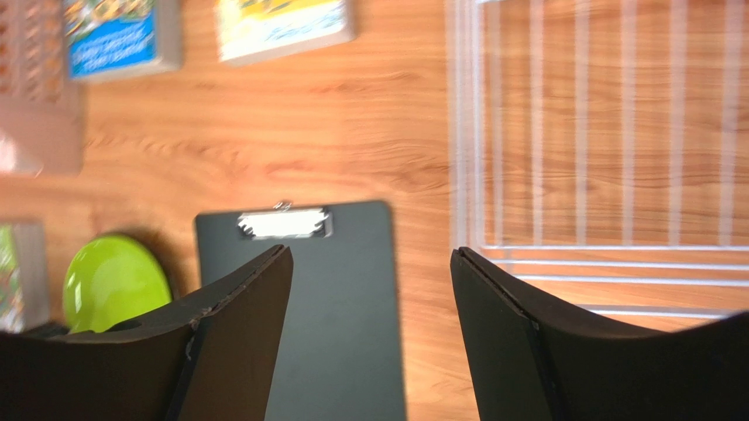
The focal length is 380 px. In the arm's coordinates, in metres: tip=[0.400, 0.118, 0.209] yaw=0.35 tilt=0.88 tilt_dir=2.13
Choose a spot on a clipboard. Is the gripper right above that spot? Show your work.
Clipboard: at (339, 366)
Spot straight below the gripper: (426, 223)
Gap right in the image ≈ -0.085 m
Gap up in the image ≈ -0.139 m
Image right, in the arm's axes = (cos(yaw), sin(yaw)) = (cos(0.35), sin(0.35)) = (0.939, 0.343)
Image up, in the arm's axes = (-sin(yaw), cos(yaw)) = (-0.343, 0.939)
Move = gap right × image right + gap up × image up = -0.085 × (0.939, 0.343) + (-0.139) × (-0.343, 0.939) = (-0.032, -0.160) m
New position = tip + move = (0.400, 0.118) + (-0.032, -0.160) = (0.368, -0.042) m
Length of the move = √((-0.032)² + (-0.160)²) = 0.163 m
Lined up (within 0.02 m)? 0.163 ≥ 0.02, so no
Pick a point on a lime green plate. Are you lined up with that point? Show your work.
Lime green plate: at (115, 288)
Spot straight below the gripper: (426, 223)
Gap right in the image ≈ -0.358 m
Gap up in the image ≈ -0.077 m
Image right, in the arm's axes = (cos(yaw), sin(yaw)) = (cos(0.35), sin(0.35)) = (0.939, 0.343)
Image up, in the arm's axes = (-sin(yaw), cos(yaw)) = (-0.343, 0.939)
Move = gap right × image right + gap up × image up = -0.358 × (0.939, 0.343) + (-0.077) × (-0.343, 0.939) = (-0.310, -0.195) m
New position = tip + move = (0.400, 0.118) + (-0.310, -0.195) = (0.090, -0.077) m
Length of the move = √((-0.310)² + (-0.195)²) = 0.366 m
Lined up (within 0.02 m)? 0.366 ≥ 0.02, so no
